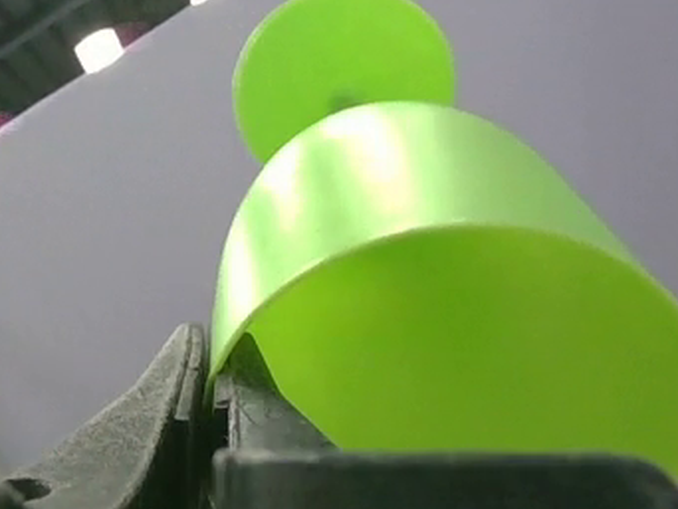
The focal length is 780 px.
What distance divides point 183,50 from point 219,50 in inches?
1.50

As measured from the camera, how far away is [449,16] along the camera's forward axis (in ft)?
2.742

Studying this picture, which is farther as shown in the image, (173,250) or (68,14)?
(68,14)

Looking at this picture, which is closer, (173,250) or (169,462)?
(169,462)

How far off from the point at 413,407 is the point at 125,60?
2.351 ft

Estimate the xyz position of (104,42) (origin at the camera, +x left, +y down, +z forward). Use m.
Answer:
(1.268, -1.147, 4.084)

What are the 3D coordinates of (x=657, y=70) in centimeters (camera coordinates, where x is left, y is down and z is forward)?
(-33.0, -19.3, 85.4)

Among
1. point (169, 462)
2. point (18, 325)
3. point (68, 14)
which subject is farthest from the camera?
point (68, 14)

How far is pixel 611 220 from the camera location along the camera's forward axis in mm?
853

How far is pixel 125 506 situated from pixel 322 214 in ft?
0.235

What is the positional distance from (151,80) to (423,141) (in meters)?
0.723

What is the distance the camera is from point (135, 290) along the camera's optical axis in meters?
0.816

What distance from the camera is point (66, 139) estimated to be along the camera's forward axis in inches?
31.76

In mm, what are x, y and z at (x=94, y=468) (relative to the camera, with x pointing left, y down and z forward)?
(26, 22, 79)

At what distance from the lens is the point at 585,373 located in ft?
0.541

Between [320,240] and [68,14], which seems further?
[68,14]

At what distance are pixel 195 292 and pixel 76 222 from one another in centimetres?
14.8

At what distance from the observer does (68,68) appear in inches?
160.09

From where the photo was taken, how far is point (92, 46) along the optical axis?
159.16 inches

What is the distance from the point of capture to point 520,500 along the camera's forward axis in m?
0.034

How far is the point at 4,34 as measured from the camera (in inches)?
138.99

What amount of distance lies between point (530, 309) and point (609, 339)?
0.020 m

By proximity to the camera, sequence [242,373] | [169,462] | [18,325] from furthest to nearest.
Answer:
[18,325] → [242,373] → [169,462]
